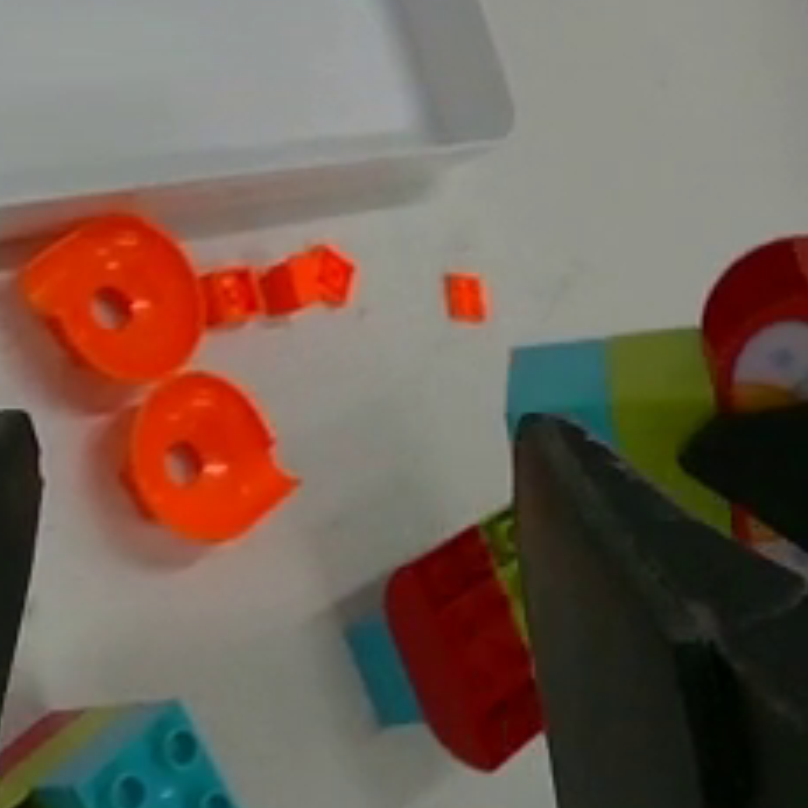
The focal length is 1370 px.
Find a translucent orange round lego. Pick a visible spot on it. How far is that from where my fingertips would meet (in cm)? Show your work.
Where the fingertips would meet: pixel (292, 441), depth: about 14.9 cm
Translucent orange round lego: pixel (110, 288), depth: about 37.7 cm
Ahead = object depth - fingertip depth = 37.7 - 14.9 = 22.8 cm
Right of the fingertips: about -5.9 cm
Down from the fingertips: about -1.7 cm
Straight-line distance = sqrt(ahead^2 + right^2 + down^2) = sqrt(22.8^2 + (-5.9)^2 + (-1.7)^2) = 23.6 cm
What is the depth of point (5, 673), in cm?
13.2
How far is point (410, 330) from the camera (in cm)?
46.7
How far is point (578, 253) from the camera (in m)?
0.543
